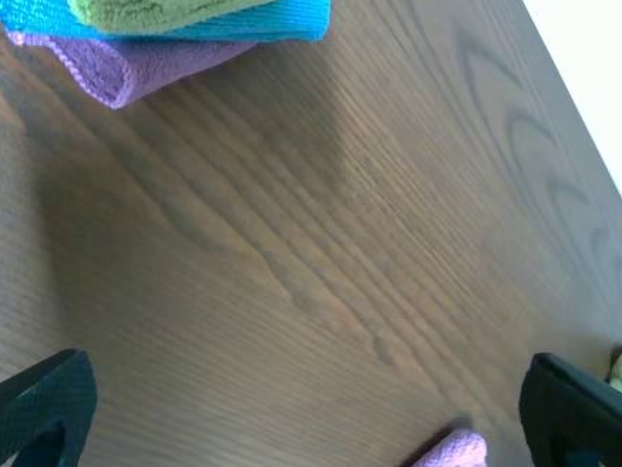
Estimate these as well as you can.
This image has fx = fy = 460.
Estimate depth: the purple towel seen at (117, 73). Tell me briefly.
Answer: Depth: 0.184 metres.
